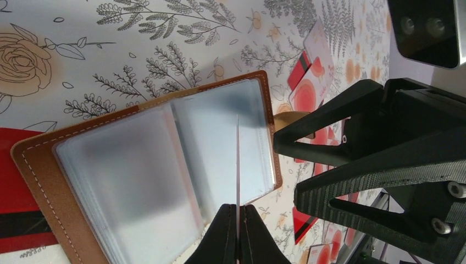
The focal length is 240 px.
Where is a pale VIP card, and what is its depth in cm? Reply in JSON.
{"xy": [316, 43], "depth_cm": 29.6}
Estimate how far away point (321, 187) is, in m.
0.11
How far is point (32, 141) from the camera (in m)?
0.10
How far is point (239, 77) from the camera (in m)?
0.18
